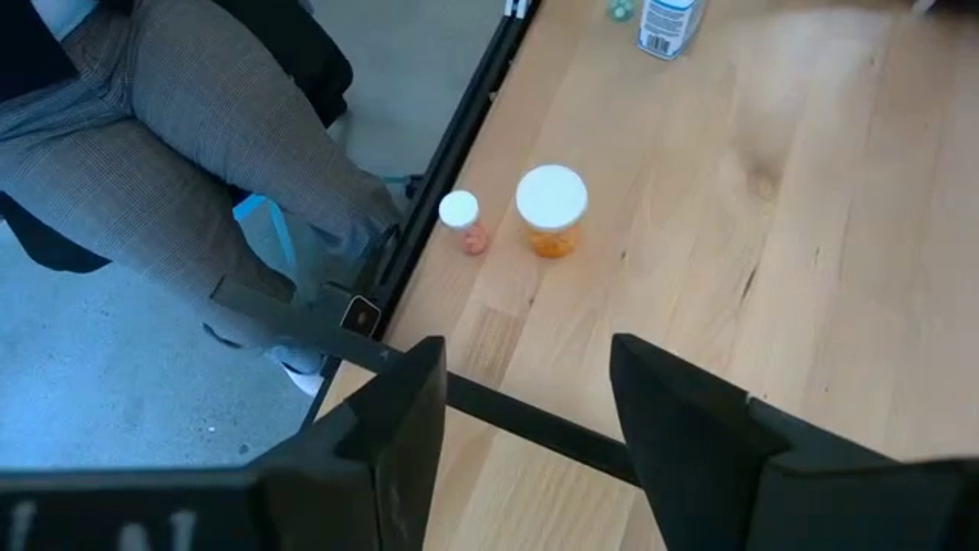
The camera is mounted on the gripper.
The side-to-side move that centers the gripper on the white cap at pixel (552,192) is 1.2 in to the right.
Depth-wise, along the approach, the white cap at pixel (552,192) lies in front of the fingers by 8.7 in.
